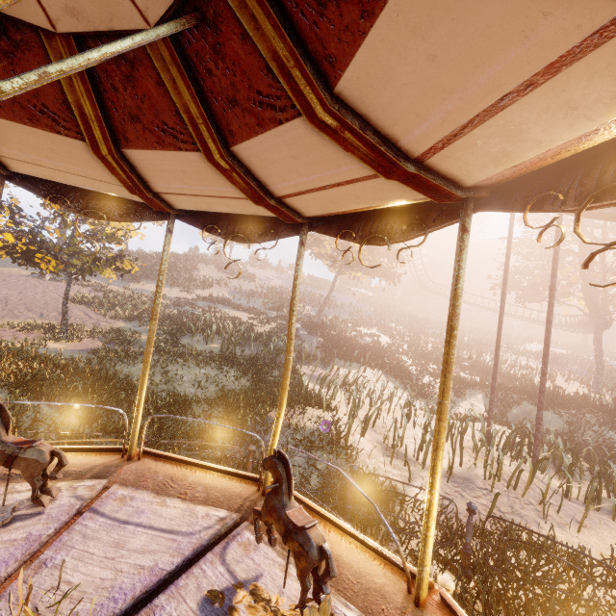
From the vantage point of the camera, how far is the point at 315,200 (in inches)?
122

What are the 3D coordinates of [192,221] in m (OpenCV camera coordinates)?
(-1.69, -1.25, 4.48)

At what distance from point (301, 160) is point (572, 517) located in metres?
9.85

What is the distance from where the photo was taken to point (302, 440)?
8.28 metres

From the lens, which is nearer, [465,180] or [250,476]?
[465,180]

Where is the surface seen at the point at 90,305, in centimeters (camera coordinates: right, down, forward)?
(-1394, -15, 1978)

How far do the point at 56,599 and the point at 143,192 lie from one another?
140 inches

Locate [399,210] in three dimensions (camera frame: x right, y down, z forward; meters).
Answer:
(0.99, -1.05, 3.32)

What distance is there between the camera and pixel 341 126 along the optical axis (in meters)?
1.86

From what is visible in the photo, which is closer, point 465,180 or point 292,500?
point 465,180

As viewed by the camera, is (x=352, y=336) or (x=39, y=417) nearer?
(x=39, y=417)

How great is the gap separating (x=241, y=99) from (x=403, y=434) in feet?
31.1

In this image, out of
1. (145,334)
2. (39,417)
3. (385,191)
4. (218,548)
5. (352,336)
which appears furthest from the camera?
(352,336)

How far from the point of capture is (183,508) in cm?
340

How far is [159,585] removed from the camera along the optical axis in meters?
2.49

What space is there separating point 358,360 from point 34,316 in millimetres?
18574

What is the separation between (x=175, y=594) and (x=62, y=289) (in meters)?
27.7

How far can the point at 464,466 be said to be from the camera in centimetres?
847

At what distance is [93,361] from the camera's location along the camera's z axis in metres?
10.4

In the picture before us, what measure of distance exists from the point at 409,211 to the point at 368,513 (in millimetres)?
6044

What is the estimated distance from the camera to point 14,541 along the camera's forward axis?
105 inches

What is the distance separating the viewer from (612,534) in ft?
22.0

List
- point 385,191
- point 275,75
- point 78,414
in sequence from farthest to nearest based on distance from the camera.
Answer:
1. point 78,414
2. point 385,191
3. point 275,75
